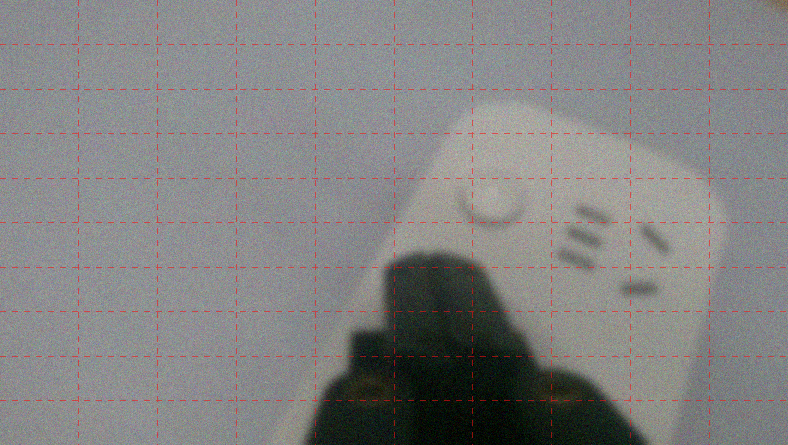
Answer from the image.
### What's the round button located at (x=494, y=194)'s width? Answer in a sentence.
The round button located at (x=494, y=194) has a width of 0.6 inches.

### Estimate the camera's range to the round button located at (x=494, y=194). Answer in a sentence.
The camera is separated from the round button located at (x=494, y=194) by 5.1 inches.

